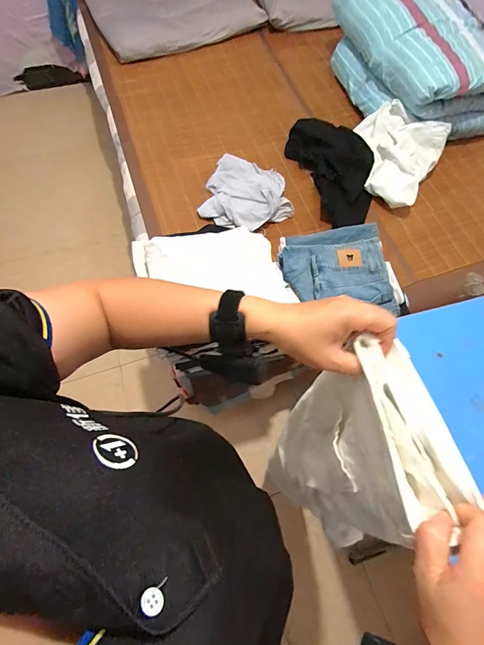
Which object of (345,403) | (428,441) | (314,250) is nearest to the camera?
(428,441)

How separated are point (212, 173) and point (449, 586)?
3.843 feet

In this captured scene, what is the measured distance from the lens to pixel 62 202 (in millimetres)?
1635

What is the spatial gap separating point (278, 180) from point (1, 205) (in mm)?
1451

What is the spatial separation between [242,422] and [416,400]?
1.041 m

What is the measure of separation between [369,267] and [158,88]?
119.0 centimetres

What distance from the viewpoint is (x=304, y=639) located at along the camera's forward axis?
1.116 metres

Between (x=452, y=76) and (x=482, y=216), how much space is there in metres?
0.477

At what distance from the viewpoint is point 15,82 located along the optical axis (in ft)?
5.944

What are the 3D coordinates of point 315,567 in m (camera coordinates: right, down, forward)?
(0.242, 0.808, 1.186)

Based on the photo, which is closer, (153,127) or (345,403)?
(345,403)

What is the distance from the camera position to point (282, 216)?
3.645 feet

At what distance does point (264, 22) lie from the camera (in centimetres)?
140.9

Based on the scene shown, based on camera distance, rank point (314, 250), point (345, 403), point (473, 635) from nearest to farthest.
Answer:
point (473, 635) < point (345, 403) < point (314, 250)

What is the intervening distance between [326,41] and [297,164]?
2.480 feet

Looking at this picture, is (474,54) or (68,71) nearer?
(474,54)

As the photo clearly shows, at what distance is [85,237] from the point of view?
162.4 centimetres

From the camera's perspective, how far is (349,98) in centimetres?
131.8

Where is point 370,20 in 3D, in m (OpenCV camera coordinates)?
(0.488, -1.165, 1.223)

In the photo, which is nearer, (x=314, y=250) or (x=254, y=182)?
(x=314, y=250)

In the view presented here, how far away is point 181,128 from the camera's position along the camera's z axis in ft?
4.183

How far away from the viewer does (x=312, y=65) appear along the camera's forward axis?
4.659ft

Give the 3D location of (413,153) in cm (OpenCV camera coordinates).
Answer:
(60.6, -61.0, 116.8)
